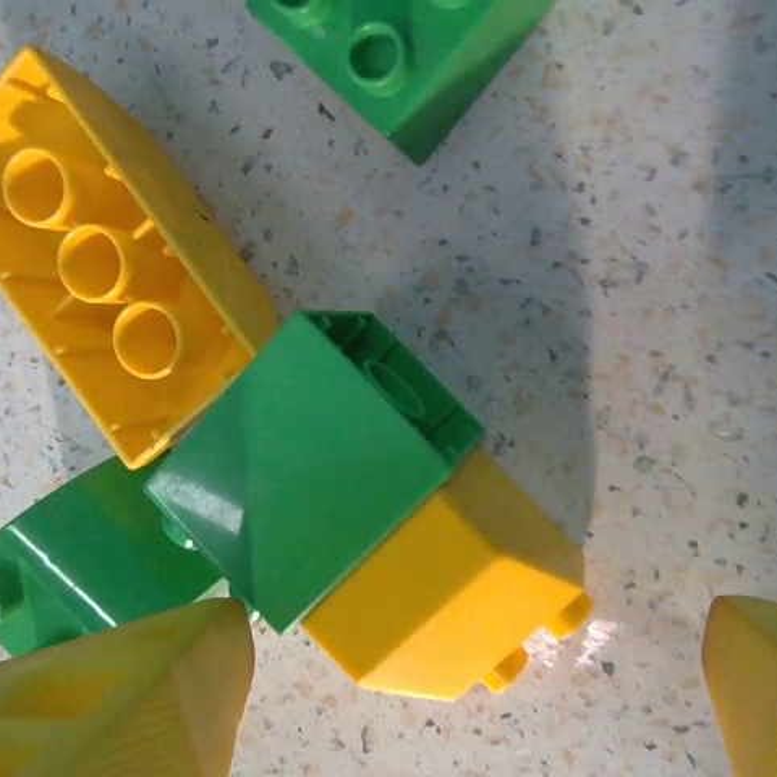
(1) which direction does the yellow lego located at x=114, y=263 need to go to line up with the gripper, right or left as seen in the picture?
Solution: Right
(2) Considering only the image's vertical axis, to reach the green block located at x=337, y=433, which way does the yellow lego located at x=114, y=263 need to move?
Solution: Down
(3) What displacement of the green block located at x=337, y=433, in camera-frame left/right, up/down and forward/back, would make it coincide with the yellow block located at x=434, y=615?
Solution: 1.4 cm to the right, 2.6 cm down, 0.1 cm forward
